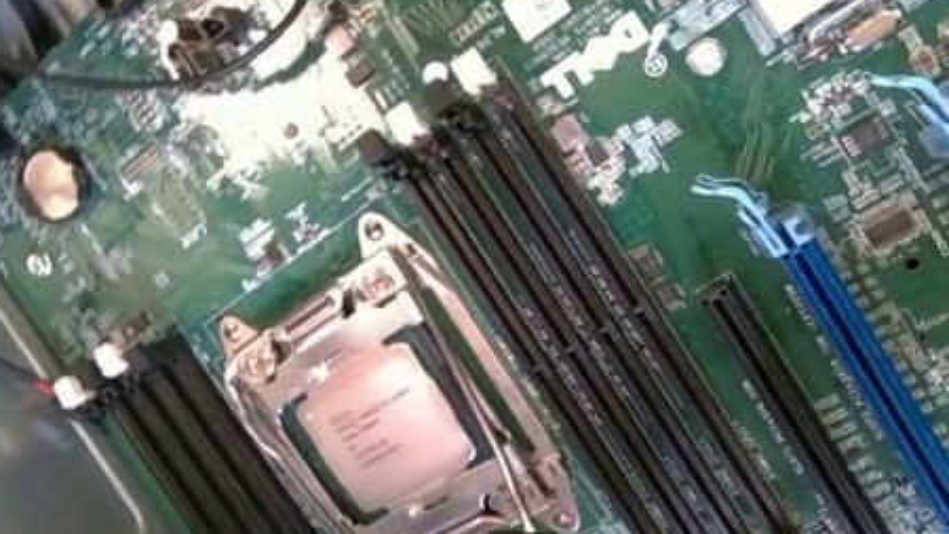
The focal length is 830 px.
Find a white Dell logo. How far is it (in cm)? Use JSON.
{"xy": [625, 34], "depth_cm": 19.6}
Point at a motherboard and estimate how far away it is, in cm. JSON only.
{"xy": [663, 210], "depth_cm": 20.4}
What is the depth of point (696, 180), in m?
0.20
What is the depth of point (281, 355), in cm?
24.3
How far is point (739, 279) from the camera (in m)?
0.20
